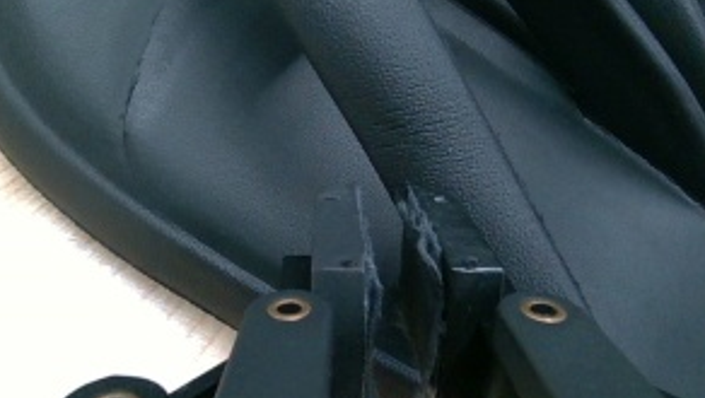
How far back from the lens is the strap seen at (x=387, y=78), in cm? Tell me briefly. About 9.1 cm.
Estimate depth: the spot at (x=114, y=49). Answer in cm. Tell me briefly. About 12.7 cm.
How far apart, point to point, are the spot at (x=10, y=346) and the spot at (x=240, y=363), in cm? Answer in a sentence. My estimate is 7.9 cm.
